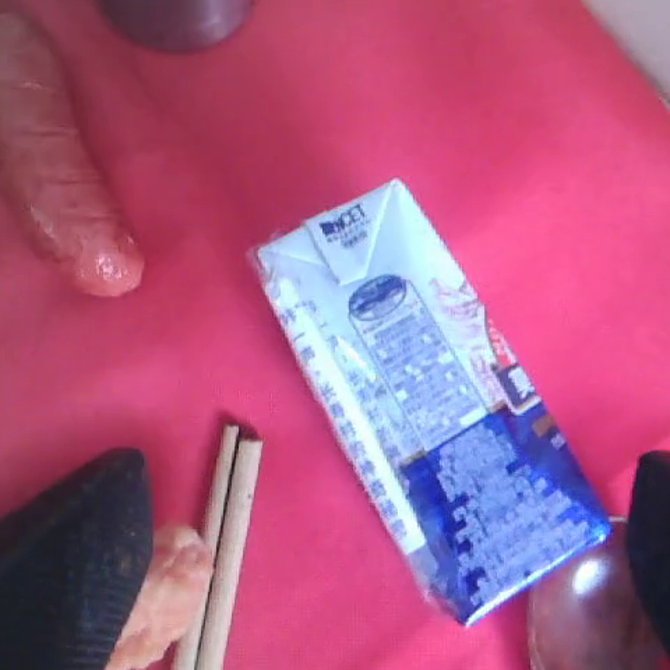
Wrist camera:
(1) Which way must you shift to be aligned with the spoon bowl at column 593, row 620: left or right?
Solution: right
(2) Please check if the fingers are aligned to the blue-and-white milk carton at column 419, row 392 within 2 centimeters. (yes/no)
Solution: yes
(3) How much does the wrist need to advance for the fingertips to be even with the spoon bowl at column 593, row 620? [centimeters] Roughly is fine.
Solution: 5
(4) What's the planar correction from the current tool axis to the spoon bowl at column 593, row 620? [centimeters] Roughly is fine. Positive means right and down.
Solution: 6, 8
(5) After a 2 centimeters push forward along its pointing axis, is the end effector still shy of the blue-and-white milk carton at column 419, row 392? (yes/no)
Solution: yes
